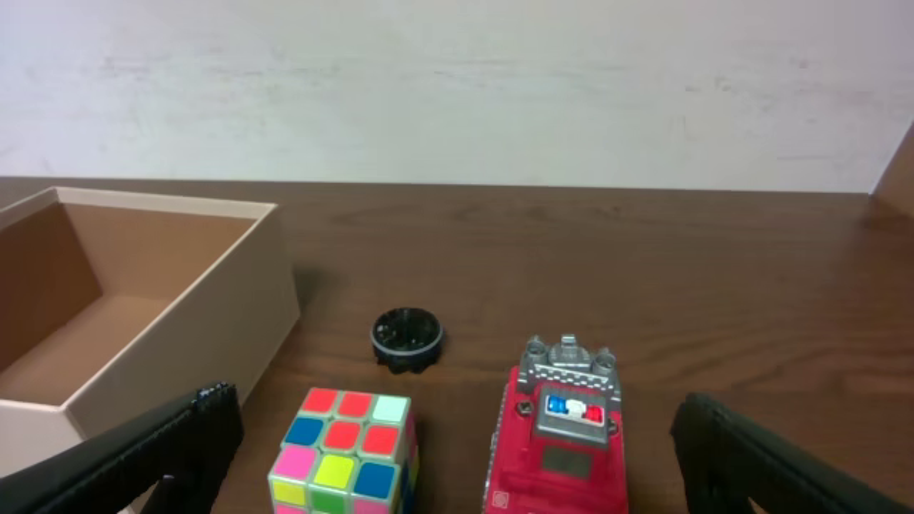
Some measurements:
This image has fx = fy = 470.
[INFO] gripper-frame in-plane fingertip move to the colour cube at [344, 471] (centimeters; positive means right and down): [-5, +10]
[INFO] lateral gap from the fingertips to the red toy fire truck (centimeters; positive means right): +5
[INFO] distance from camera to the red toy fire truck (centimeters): 21
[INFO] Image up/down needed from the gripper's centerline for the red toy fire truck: down
